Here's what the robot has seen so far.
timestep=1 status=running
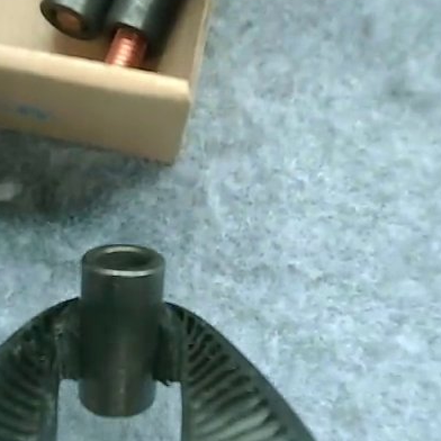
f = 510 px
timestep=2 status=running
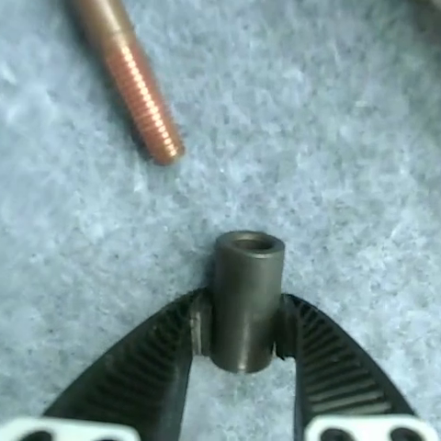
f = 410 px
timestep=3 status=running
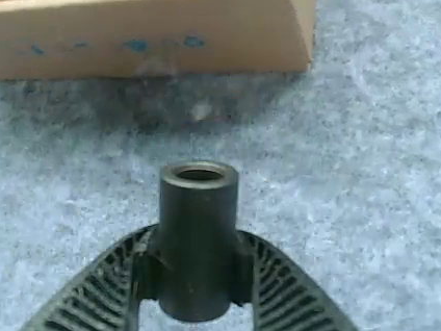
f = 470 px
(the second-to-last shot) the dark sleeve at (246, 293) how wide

The physical width of the dark sleeve at (246, 293) comes out to 1.8 cm.

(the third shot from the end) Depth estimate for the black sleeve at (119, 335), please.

The black sleeve at (119, 335) is at a depth of 10.7 cm.

